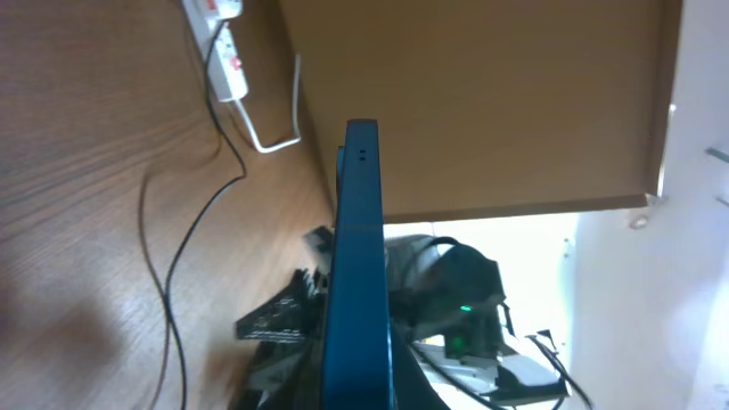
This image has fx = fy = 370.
Operator: What distance is the spot at column 542, row 44 from the camera at?
A: 387 millimetres
B: 777 millimetres
C: 3132 millimetres
D: 1561 millimetres
Robot: B
Operator: how far apart the spot at column 214, row 378 and the spot at column 76, row 129
A: 184 millimetres
B: 305 millimetres
Robot: B
Operator: which of the spot at column 137, row 187 and the spot at column 366, row 300 does the camera see from farther away
A: the spot at column 137, row 187
B: the spot at column 366, row 300
Robot: A
Operator: Depth reading at the spot at column 214, row 378?
A: 812 millimetres
B: 435 millimetres
C: 1514 millimetres
Robot: B
Operator: Check: the spot at column 76, row 129 nearer than 200 millimetres to camera?
A: No
B: Yes
Robot: A
Operator: Could you estimate how far the spot at column 469, row 167 is from the camera?
A: 1988 millimetres
B: 4347 millimetres
C: 910 millimetres
Robot: C
Operator: Give the 3D distance separating the spot at column 590, row 42 and the spot at column 542, row 44.
A: 228 millimetres
B: 356 millimetres
C: 94 millimetres
D: 146 millimetres
Robot: C
